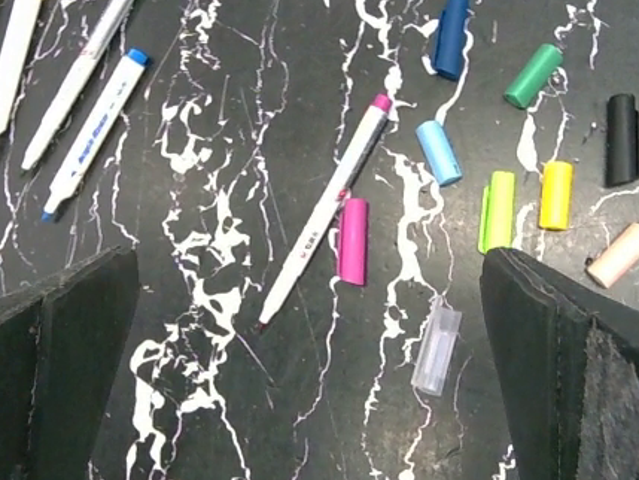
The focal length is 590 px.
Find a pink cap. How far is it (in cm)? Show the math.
Position in the image: (350, 245)
Endpoints: (350, 282), (354, 198)
Span in pixels = √((354 − 350)² + (282 − 198)²) = 84 px
Physical span ≈ 4.1 cm
Distance from the camera = focal length × physical span / span in pixels = 590 × 4.1 / 84 = 28.8 cm
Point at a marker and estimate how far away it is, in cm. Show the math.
Position in the image: (128, 70)
Endpoints: (44, 221), (139, 51)
Span in pixels = √((139 − 44)² + (221 − 51)²) = 195 px
Physical span ≈ 11.2 cm
Distance from the camera = focal length × physical span / span in pixels = 590 × 11.2 / 195 = 33.9 cm
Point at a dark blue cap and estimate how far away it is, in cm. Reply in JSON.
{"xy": [450, 40], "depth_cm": 28.7}
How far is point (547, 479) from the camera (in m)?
0.107
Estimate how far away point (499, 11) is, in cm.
29.4
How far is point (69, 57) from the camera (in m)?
0.353
